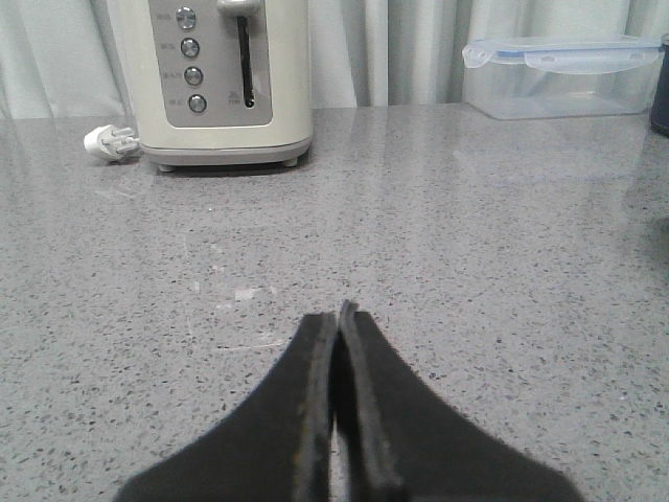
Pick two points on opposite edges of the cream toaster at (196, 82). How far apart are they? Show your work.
True span: about 14.3 cm
Edges: (128, 85), (309, 79)
Span in the image = sqrt((309 - 128)^2 + (85 - 79)^2) = 181 px
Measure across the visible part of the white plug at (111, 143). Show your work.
True span: about 3.3 cm
Edges: (111, 124), (111, 160)
Span in the image = 160 - 124 = 36 px
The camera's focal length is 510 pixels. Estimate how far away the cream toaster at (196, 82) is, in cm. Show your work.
Depth = focal length * true span / span in the image = 510 * 14.3 / 181 = 40.3 cm
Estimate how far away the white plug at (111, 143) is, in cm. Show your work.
Depth = focal length * true span / span in the image = 510 * 3.3 / 36 = 46.8 cm
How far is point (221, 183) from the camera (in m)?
0.42
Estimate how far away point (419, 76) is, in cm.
68.8
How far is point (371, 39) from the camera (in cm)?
65.1
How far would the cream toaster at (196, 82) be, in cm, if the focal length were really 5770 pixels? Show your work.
Depth = focal length * true span / span in the image = 5770 * 14.3 / 181 = 455.9 cm
